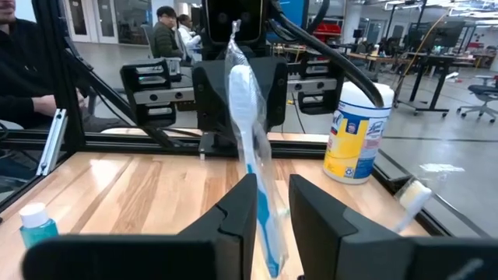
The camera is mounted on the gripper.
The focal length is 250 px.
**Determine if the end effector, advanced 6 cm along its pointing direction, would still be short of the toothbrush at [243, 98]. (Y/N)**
N

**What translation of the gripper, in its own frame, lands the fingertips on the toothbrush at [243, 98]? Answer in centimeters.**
Move the gripper 1.4 cm left, 3.2 cm up and 2.8 cm forward.

